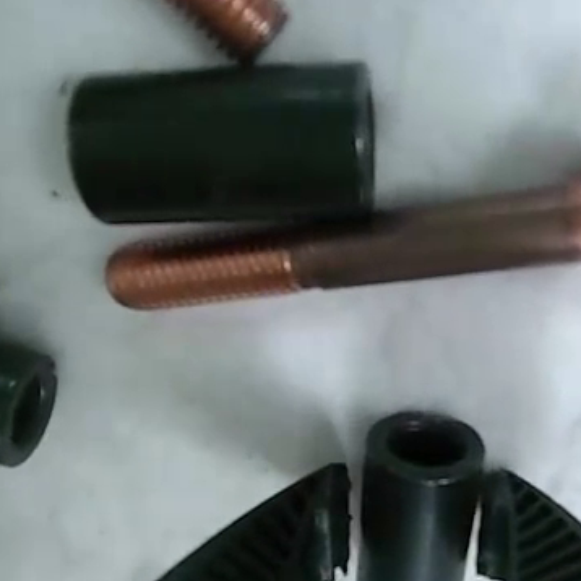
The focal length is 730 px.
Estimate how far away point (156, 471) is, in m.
0.115
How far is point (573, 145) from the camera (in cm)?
8.6
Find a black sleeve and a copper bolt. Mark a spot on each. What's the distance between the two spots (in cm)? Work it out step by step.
Black sleeve: at (419, 521), depth: about 10.7 cm
Copper bolt: at (469, 241), depth: about 8.5 cm
Gap in the image plane: about 3.7 cm
Depth gap = 10.7 - 8.5 = 2.2 cm
Distance = sqrt(gap in the image plane^2 + depth gap^2) = sqrt(3.7^2 + 2.2^2) = 4.3 cm
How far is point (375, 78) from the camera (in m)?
0.083
